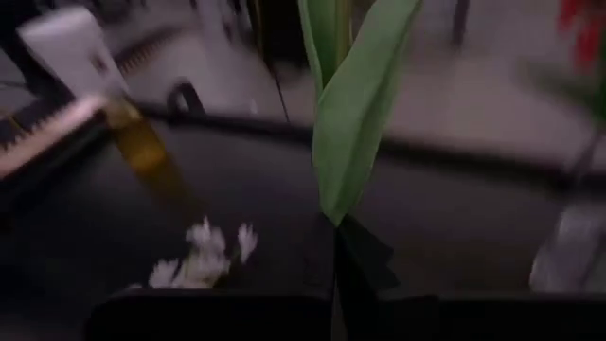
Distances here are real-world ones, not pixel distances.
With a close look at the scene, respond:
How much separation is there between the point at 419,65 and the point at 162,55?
2.468 meters

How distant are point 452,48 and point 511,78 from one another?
0.548 meters

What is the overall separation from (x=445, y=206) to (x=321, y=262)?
1.259 feet

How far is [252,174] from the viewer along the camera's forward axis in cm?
49.1

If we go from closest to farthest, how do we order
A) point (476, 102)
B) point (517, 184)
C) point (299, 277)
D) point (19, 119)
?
1. point (299, 277)
2. point (517, 184)
3. point (476, 102)
4. point (19, 119)

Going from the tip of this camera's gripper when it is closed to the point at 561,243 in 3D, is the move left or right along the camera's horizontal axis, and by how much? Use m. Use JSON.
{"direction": "right", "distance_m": 0.243}

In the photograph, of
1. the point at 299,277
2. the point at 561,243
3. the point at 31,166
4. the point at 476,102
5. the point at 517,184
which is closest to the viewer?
the point at 299,277

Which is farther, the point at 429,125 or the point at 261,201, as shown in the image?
the point at 429,125

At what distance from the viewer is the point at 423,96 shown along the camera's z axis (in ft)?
6.768

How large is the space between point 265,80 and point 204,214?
2.171 meters

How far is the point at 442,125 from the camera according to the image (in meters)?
1.835

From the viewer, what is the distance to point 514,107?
186.6 centimetres

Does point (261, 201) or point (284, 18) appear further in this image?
point (284, 18)

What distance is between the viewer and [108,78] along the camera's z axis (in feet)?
8.005

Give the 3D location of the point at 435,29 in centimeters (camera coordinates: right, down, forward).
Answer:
(115.1, -126.2, 270.1)

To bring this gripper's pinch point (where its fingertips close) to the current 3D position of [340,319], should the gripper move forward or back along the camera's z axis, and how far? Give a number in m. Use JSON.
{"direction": "forward", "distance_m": 0.213}

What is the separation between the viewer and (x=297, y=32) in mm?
2295

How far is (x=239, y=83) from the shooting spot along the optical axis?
2494 mm

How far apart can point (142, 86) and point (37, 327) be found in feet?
9.040

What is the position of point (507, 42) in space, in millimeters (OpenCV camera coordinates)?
(1597, -1026, 2394)

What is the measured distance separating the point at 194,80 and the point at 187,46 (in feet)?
2.615

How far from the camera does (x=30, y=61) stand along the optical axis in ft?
8.942

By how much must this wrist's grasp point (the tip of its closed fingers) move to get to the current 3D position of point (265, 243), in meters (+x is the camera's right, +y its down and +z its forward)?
(-0.061, 0.073, 0.289)

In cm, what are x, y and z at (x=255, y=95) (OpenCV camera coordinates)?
(-37.6, -58.6, 233.0)

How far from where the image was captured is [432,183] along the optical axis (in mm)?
435

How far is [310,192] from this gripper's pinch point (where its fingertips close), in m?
0.341
